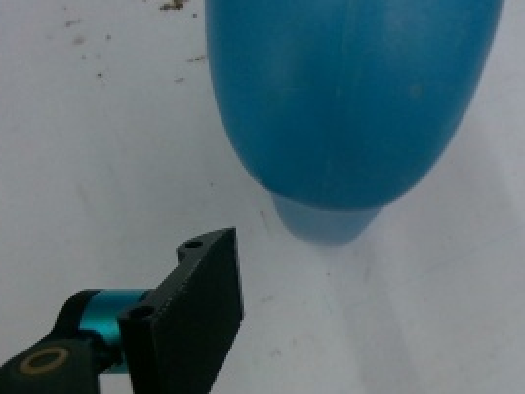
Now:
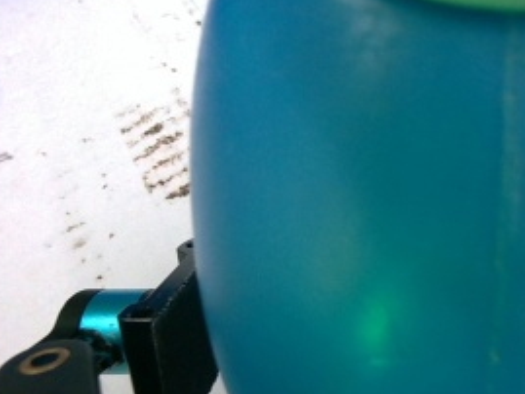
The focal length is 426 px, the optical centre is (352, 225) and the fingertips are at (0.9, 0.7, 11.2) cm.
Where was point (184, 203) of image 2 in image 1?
[178, 17]
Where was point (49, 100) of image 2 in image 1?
out of view
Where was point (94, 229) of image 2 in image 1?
[92, 26]
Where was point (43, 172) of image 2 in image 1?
out of view
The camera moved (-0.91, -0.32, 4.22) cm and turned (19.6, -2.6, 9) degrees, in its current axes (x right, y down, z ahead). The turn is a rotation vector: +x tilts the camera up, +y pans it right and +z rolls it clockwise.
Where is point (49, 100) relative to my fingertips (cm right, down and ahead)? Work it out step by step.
Same point in image 1: out of view, so can't triangulate
Depth ~ 24.7 cm
Right of the camera ~ -17.8 cm
Down from the camera ~ -7.4 cm
From the fingertips = (right, down, depth) - fingertips = (-17.8, -7.4, 24.7) - (0.9, 0.7, 11.2) = (-18.7, -8.1, 13.5) cm
Between the fingers? no
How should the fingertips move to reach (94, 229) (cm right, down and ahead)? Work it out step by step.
Same point in image 1: (92, 26)
Lens distortion: small
With the camera's turn undone = (92, 26) rotated by (-19.6, 2.6, -9) degrees = (122, 223)
Shift in x = 122 - 94 = 28 px
Pixels from centre = 122 - 352 = -230 px
Depth = (focal length * move right - pixels from centre * move ahead) / shift = (426 * (-0.91) - (-230) * 4.22) / 28 = (-387.66 - (-970.6)) / 28 = 582.94 / 28 = 20.8 cm
Right of the camera = (x - centre x) * depth / focal length = (94 - 352) * 20.8 / 426 = -12.6 cm
Down from the camera = (y - centre y) * depth / focal length = (229 - 225) * 20.8 / 426 = 0.2 cm
From the fingertips = (right, down, depth) - fingertips = (-12.6, 0.2, 20.8) - (0.9, 0.7, 11.2) = (-13.5, -0.5, 9.6) cm
Between the fingers? no
